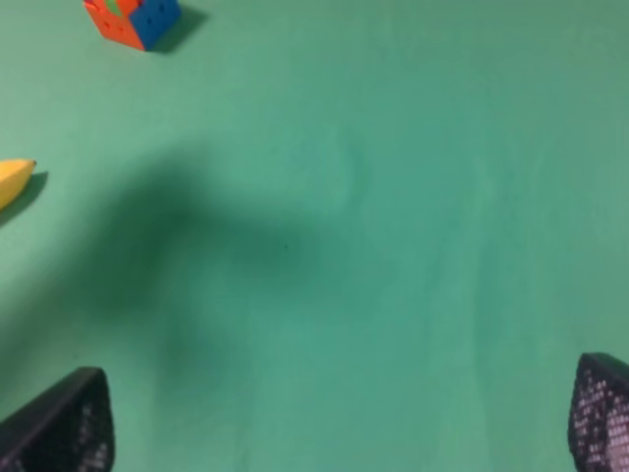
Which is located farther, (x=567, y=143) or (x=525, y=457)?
(x=567, y=143)

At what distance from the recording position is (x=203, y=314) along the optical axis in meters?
0.374

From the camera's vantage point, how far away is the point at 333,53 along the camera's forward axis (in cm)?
48.5

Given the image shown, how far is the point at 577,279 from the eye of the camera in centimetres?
34.0

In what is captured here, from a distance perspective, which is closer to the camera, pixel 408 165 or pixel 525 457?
pixel 525 457

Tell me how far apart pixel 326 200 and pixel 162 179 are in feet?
0.428

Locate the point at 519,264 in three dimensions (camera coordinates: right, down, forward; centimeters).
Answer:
(12.2, 1.5, 35.2)

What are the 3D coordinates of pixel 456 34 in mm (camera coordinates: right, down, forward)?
(113, -159, 467)

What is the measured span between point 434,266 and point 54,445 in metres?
0.289

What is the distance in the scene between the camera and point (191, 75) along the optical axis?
0.506m

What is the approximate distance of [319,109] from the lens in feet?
1.487

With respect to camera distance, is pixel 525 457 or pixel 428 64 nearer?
pixel 525 457

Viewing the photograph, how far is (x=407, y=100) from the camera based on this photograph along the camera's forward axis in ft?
1.445

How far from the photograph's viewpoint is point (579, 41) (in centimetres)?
43.8

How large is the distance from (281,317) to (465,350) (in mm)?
109

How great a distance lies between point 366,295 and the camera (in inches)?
14.16

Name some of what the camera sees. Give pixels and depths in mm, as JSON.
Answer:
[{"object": "puzzle cube", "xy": [134, 17], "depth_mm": 509}]

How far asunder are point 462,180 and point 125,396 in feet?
0.822
